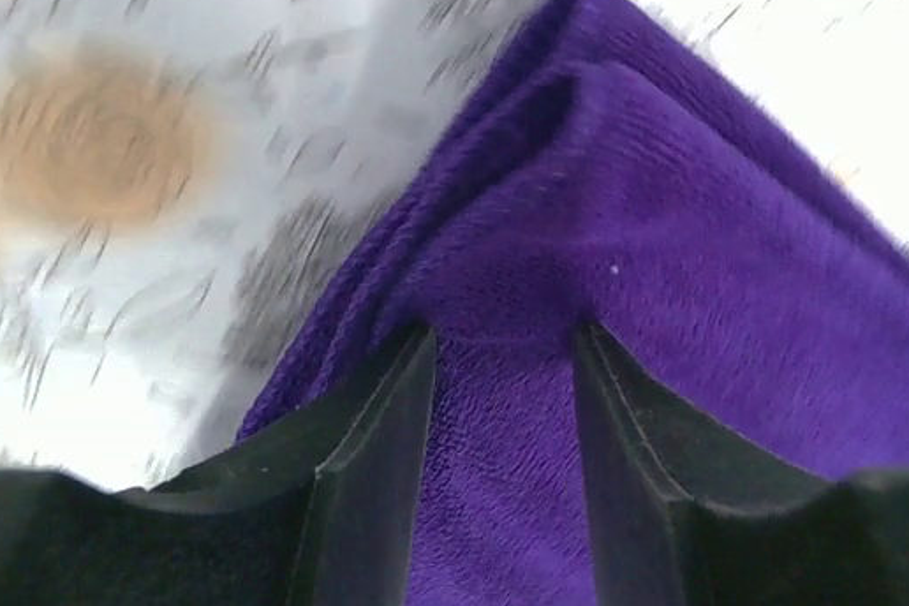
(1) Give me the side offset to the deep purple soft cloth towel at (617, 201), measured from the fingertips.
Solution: Right by 0.022 m.
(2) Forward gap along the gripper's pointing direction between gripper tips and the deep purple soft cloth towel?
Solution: Approximately 0.016 m.
